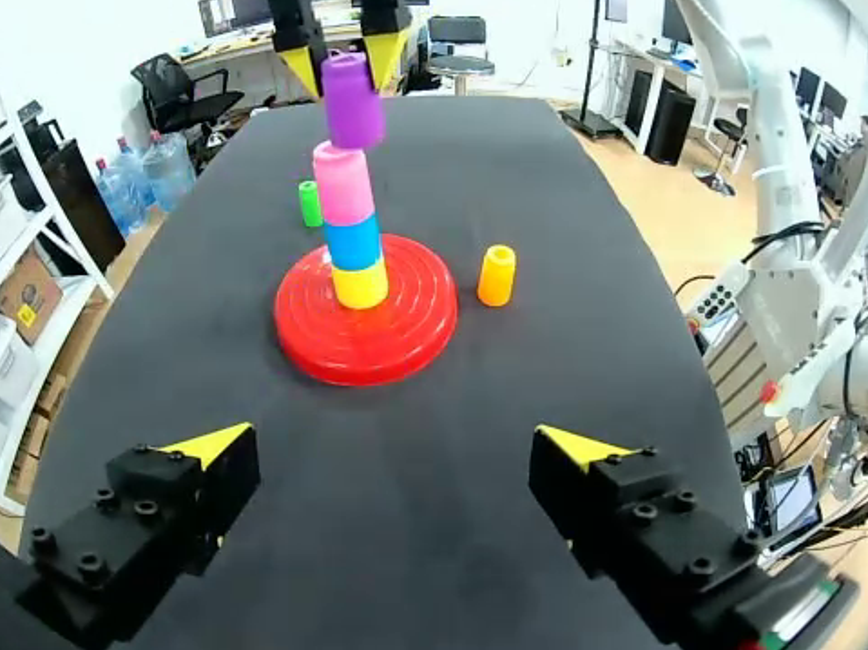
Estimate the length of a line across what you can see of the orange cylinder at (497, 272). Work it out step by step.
Real size: about 6.0 cm
Edge pixels: (492, 307), (502, 244)
Size in pixels = sqrt((502 - 492)^2 + (307 - 244)^2) = 64 px
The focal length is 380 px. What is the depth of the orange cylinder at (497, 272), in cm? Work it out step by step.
Distance = focal length * real size / size in pixels = 380 * 6.0 / 64 = 35.6 cm
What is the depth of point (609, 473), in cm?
6.1
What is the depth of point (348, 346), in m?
0.31
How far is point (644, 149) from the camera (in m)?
1.92
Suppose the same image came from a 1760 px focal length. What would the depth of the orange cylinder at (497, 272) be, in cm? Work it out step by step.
Distance = focal length * real size / size in pixels = 1760 * 6.0 / 64 = 165.0 cm
